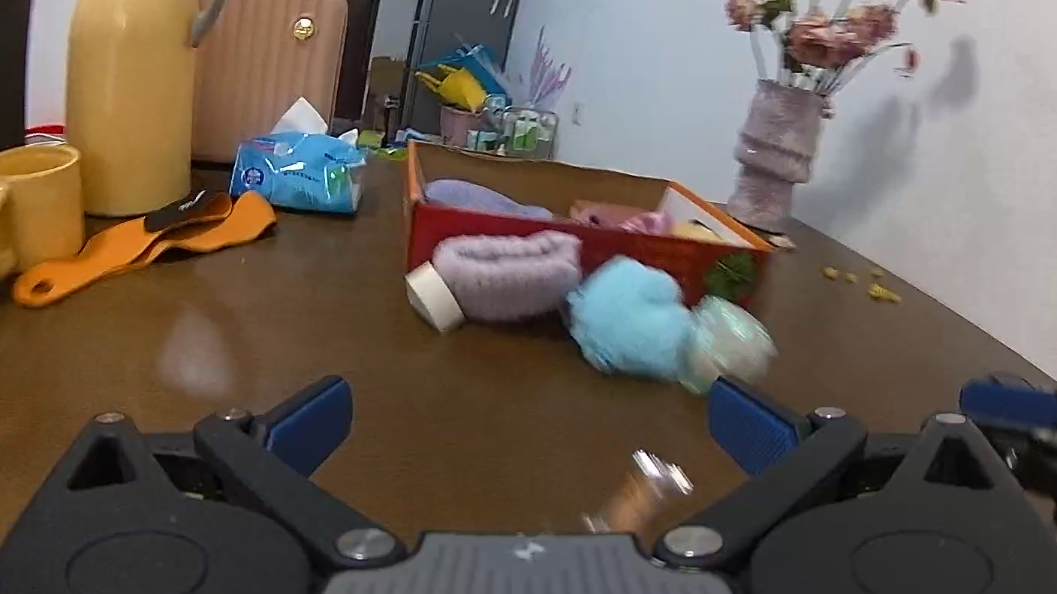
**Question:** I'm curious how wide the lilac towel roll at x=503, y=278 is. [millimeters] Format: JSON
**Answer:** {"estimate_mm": 59}

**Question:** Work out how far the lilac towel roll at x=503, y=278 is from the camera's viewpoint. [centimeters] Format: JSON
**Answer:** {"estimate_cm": 37.6}

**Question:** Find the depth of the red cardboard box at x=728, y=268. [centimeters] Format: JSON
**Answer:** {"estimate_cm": 48.8}

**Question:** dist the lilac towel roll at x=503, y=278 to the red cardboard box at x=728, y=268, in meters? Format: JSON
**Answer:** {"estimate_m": 0.227}

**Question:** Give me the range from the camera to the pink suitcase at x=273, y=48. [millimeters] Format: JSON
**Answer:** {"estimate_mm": 561}

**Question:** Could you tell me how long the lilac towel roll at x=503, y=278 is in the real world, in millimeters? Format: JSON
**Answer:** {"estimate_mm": 93}

